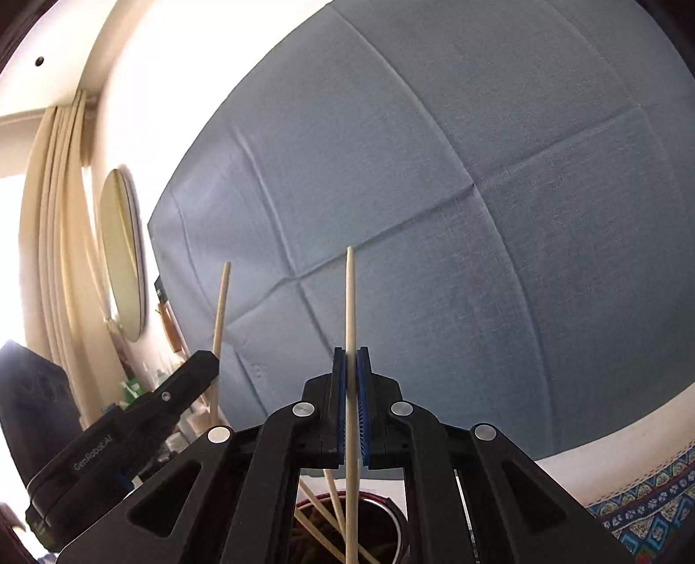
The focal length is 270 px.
Measure the straight-line distance from the holder located at [390, 503] to the point at [215, 89].
=> About 0.544 meters
Measure the straight-line distance from the point at [371, 170] to the point at [156, 306].
=> About 0.612 meters
Measure the straight-line distance from the point at [293, 109] to the point at [219, 205].
=> About 0.176 meters
Measure the straight-line distance from the point at [381, 335] to the point at [407, 438].
=> About 0.200 meters
I'd like the distance from the camera to the point at [381, 335].
=> About 0.266 meters
farther from camera: the holder located at [390, 503] or the point at [215, 89]?
=> The point at [215, 89]
What's the distance from my viewpoint to the point at [219, 205]?
=> About 0.354 meters
